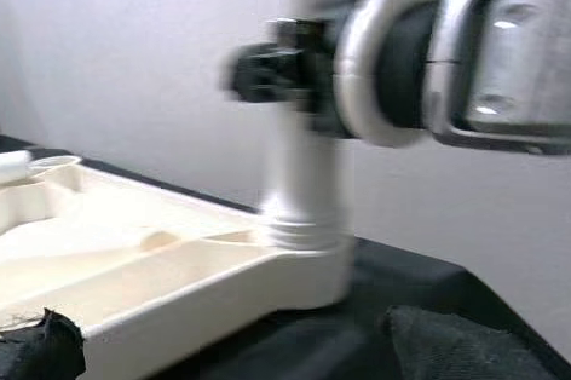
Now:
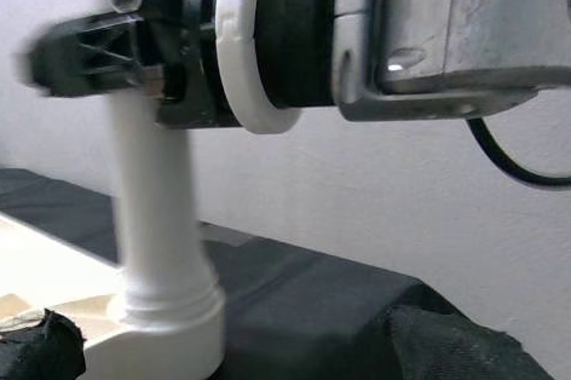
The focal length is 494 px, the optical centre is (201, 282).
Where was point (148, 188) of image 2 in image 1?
moved
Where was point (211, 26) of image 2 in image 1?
moved
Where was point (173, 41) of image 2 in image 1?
moved
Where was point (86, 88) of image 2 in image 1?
moved
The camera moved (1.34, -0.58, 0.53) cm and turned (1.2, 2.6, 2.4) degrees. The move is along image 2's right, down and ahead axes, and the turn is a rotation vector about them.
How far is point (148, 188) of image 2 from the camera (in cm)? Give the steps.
In image 1: it moved, so can't triangulate
Depth ≈ 22.8 cm
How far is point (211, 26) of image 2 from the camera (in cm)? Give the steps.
In image 1: it moved, so can't triangulate
Depth ≈ 15.6 cm
